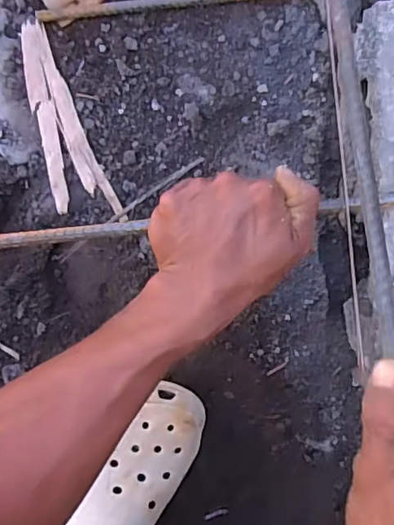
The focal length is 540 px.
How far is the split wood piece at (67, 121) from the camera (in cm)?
48.3
